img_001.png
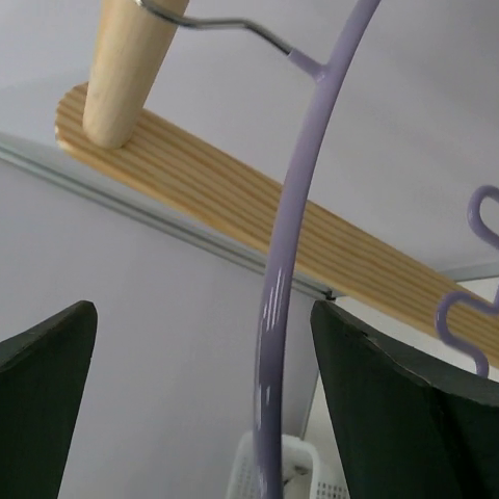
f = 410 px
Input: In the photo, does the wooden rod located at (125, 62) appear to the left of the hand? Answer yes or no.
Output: yes
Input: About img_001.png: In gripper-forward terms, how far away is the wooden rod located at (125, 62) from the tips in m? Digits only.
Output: 0.08
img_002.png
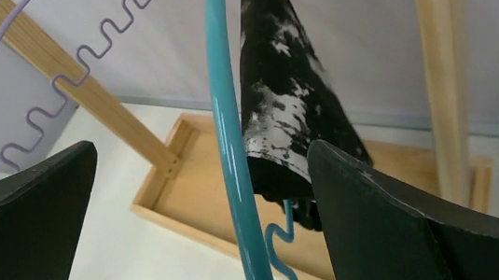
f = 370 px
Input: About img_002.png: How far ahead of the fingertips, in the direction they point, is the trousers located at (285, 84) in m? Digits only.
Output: 0.09
